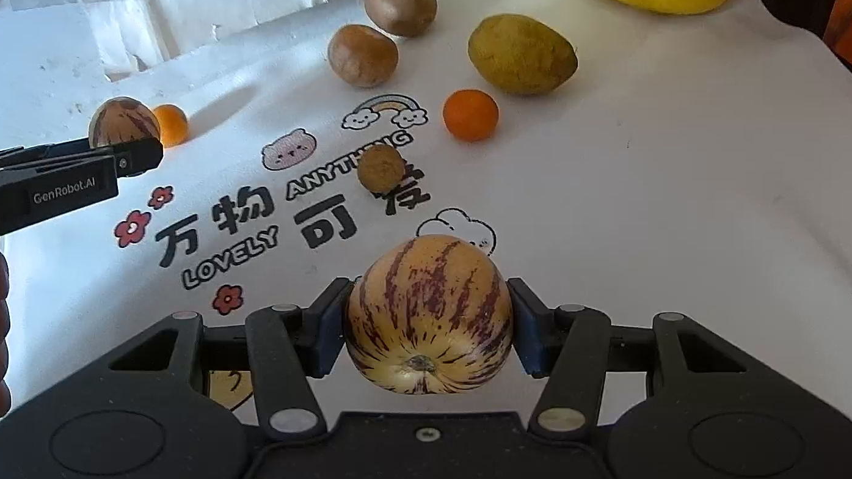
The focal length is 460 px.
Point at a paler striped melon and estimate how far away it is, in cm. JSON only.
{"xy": [428, 313], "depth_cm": 11.0}
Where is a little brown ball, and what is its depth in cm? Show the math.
Pixel: (382, 169)
Opposite edges: (367, 147), (395, 191)
Apparent size = sqrt((395 - 367)^2 + (191 - 147)^2) = 52 px
Actual size: about 3.0 cm
Distance from the camera = focal length * actual size / apparent size = 460 * 3.0 / 52 = 26.5 cm
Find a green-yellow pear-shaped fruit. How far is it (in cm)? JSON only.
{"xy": [523, 55], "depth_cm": 27.6}
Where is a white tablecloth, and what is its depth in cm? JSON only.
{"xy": [668, 156], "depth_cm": 26.0}
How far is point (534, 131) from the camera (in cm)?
28.7
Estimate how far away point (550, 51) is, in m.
0.28
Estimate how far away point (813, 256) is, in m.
0.20
